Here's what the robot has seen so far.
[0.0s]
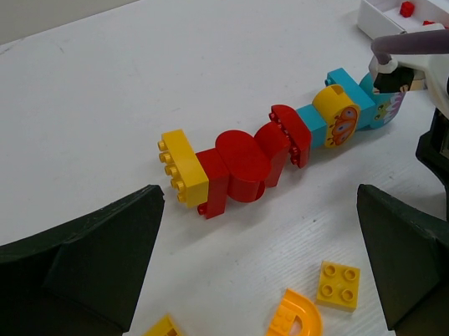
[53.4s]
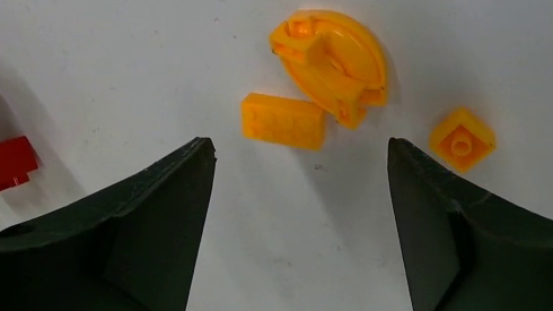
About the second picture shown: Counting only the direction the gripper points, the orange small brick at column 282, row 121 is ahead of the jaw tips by 0.7 in.
